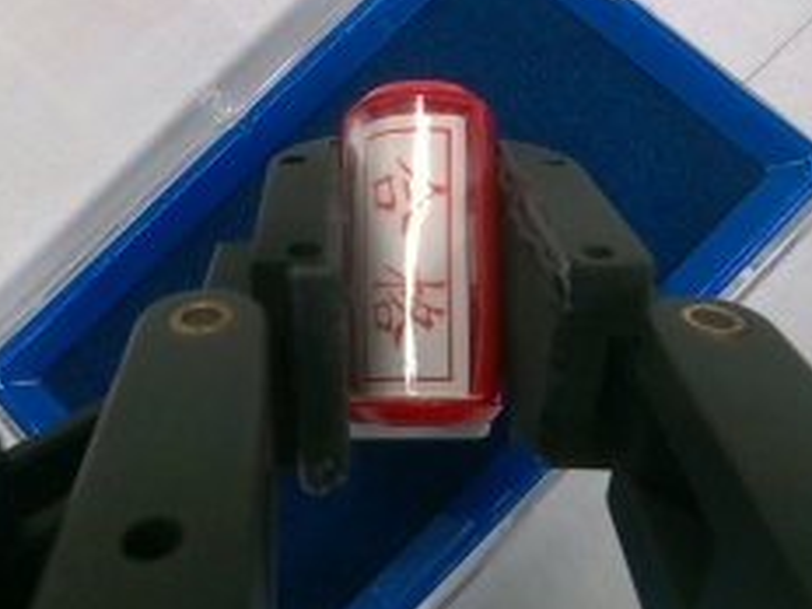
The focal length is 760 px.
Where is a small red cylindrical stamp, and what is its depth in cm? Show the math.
Pixel: (418, 127)
Edges: (418, 81), (425, 424)
Span in pixels = √((425 − 418)² + (424 − 81)²) = 343 px
True span ≈ 4.7 cm
Distance = focal length × true span ÷ span in pixels = 760 × 4.7 ÷ 343 = 10.4 cm
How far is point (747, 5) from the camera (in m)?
0.151
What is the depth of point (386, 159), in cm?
10.5
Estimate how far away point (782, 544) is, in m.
0.052
